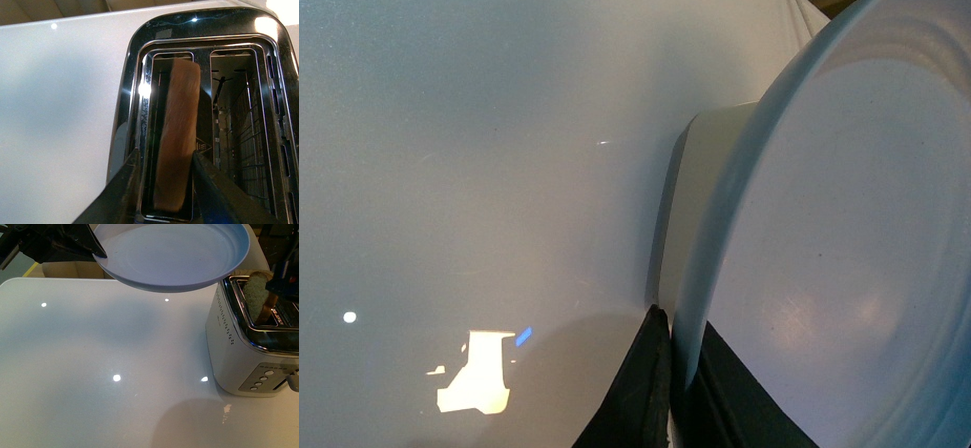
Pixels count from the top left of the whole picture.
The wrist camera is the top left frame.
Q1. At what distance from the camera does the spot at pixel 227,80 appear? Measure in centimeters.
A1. Looks like 21.1 centimeters.

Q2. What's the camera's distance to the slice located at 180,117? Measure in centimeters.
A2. 11.8 centimeters or so.

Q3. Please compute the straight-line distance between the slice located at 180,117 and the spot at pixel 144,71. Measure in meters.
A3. Around 0.080 meters.

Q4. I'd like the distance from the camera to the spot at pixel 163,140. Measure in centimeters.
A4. The depth is 11.6 centimeters.

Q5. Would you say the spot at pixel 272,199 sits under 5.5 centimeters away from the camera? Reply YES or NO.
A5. NO

